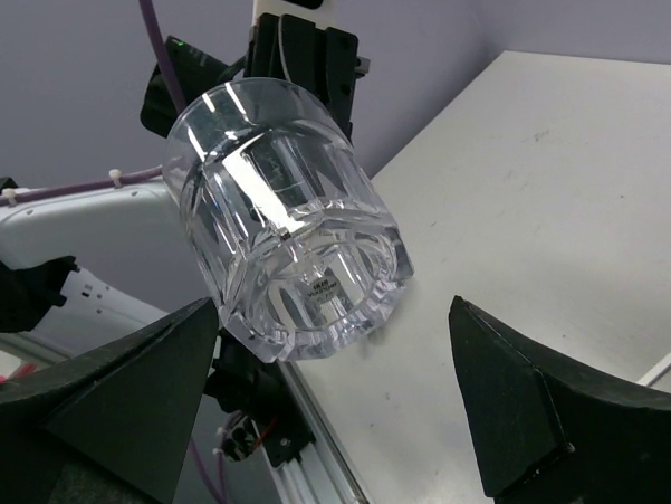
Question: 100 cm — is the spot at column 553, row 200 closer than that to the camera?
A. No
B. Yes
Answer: B.

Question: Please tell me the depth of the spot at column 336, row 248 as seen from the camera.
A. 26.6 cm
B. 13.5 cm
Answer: B.

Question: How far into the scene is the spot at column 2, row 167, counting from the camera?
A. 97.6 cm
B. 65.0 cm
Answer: B.

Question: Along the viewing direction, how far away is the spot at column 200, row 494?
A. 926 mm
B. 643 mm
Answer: B.

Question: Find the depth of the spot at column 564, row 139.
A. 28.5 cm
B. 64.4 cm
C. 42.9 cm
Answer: B.

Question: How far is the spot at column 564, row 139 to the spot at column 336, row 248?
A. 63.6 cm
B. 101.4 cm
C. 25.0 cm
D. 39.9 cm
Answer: A.

